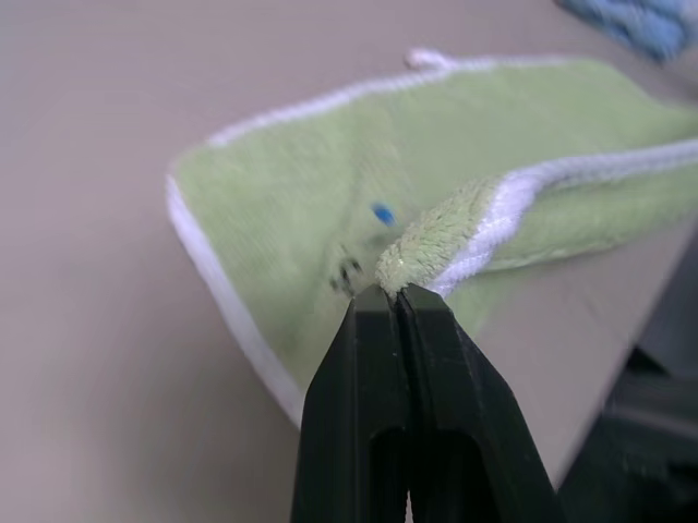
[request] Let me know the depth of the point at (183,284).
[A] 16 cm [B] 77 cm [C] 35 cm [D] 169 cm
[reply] [A]
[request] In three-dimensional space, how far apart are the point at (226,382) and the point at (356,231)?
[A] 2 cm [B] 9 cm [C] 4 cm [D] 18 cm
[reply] [B]
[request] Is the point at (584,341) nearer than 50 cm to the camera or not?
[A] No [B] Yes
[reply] [B]
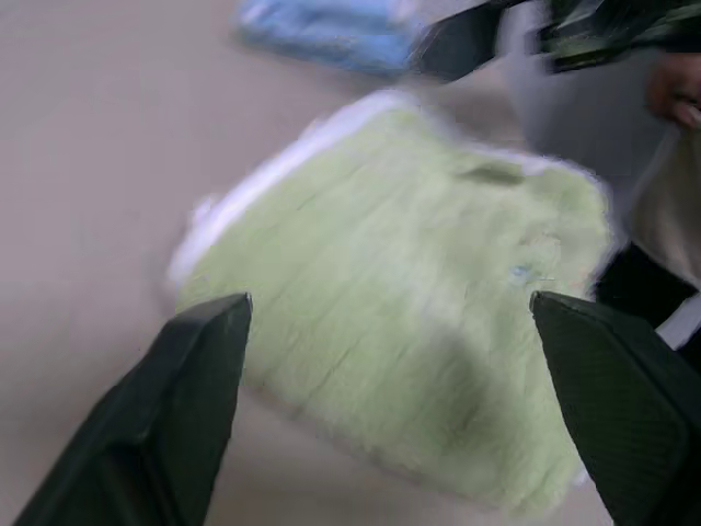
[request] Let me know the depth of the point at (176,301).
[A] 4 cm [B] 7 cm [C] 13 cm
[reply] [C]
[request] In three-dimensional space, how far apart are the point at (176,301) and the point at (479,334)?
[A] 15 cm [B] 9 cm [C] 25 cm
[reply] [B]
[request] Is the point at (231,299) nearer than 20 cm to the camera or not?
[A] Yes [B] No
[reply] [A]
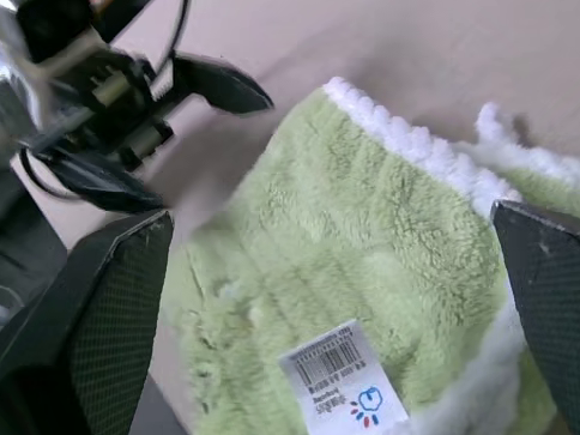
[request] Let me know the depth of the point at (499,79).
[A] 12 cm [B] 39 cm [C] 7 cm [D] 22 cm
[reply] [D]
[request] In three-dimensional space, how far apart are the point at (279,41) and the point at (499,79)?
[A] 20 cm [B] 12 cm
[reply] [A]
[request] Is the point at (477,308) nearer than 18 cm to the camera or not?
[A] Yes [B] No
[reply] [A]
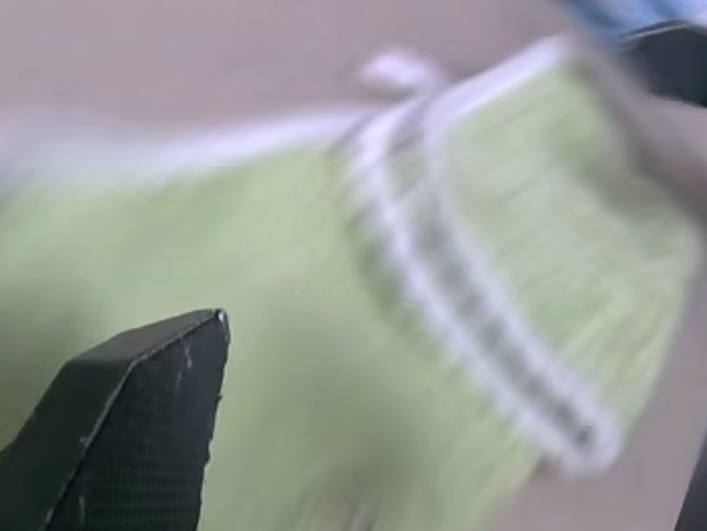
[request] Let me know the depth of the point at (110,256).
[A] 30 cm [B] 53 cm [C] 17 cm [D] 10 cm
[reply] [C]
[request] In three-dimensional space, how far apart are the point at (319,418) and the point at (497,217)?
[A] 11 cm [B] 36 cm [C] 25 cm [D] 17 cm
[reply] [A]
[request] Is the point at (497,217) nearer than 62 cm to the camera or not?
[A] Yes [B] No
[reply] [A]
